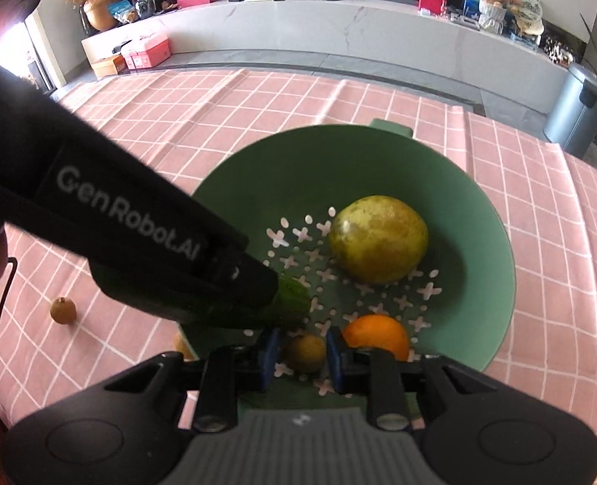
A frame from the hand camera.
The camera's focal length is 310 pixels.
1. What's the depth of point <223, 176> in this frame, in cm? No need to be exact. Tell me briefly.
From the lens, point <223, 176> is about 20 centimeters away.
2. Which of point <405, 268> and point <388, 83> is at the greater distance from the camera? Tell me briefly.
Depth comparison of point <405, 268> and point <388, 83>: the farther is point <388, 83>.
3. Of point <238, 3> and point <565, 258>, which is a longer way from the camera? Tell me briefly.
Between point <238, 3> and point <565, 258>, the greater distance from the camera belongs to point <238, 3>.
